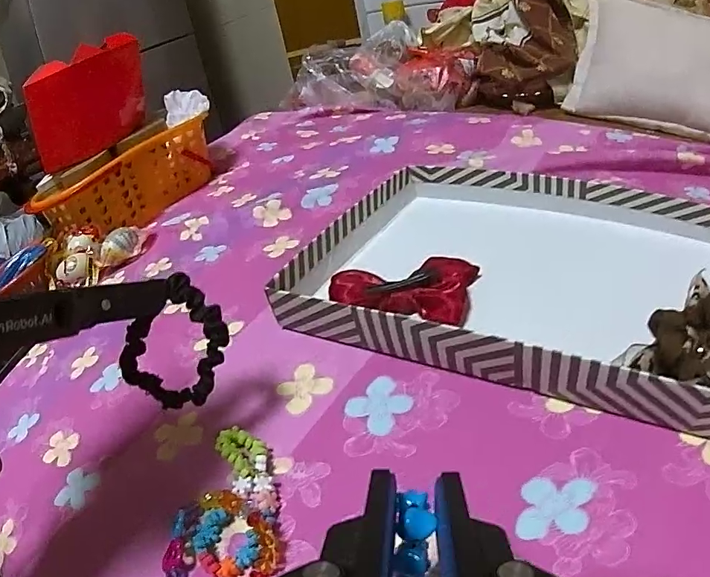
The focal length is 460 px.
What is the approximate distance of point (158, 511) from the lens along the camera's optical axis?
22.5 cm

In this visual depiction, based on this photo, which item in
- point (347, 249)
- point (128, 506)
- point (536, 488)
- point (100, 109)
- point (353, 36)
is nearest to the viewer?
point (536, 488)

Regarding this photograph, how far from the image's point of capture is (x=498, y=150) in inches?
22.38

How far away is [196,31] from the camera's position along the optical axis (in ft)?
5.31

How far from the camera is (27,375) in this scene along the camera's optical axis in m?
0.40

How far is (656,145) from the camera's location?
1.617ft

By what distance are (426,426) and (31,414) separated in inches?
14.30

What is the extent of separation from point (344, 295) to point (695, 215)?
30.4cm

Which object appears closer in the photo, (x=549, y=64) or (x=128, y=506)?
(x=128, y=506)

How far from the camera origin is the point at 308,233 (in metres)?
0.47

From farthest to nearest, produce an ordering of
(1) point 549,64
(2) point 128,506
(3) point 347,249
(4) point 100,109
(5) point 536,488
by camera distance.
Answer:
1. (1) point 549,64
2. (4) point 100,109
3. (3) point 347,249
4. (2) point 128,506
5. (5) point 536,488

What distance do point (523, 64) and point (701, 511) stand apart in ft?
3.00

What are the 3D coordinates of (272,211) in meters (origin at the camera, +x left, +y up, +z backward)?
(0.095, 0.089, -0.515)

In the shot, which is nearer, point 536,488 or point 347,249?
point 536,488

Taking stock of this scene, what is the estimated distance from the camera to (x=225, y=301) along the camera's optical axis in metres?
0.39

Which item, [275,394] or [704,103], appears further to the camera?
[704,103]

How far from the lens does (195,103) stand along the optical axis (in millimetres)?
685

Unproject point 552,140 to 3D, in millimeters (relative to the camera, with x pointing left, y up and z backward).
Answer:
(-258, 211, -556)

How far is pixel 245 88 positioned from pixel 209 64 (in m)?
0.21

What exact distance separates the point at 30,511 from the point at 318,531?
0.765 feet

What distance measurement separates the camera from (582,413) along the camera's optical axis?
0.705 ft

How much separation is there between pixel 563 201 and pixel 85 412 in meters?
0.45

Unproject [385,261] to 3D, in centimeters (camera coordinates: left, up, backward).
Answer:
(-2.5, 2.3, -38.1)
